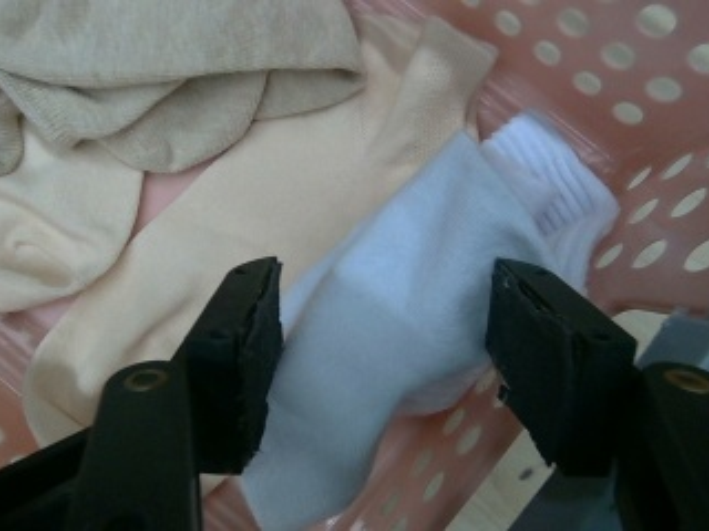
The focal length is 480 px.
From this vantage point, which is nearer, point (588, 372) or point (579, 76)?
point (588, 372)

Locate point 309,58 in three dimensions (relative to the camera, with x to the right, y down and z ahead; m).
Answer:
(-0.014, -0.062, 0.144)

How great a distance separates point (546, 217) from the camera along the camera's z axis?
0.415 ft

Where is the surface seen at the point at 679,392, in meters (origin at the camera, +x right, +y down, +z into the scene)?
(0.042, 0.017, 0.063)

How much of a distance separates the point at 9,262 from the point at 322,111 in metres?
0.11

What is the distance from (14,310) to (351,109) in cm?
12.8

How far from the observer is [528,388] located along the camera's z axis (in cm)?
8.2

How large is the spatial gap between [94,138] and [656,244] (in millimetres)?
161

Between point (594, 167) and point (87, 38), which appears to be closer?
point (87, 38)

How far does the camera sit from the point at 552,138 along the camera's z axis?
0.15 metres

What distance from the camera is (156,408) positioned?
0.06 metres

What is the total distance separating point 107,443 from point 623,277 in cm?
11.3

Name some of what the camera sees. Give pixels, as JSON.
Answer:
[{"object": "white sock", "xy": [417, 299]}]

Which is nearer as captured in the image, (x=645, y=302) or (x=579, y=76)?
(x=645, y=302)

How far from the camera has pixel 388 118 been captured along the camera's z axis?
0.512 ft

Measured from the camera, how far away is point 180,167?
0.516ft

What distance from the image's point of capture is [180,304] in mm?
155

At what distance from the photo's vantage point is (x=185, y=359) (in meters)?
0.07
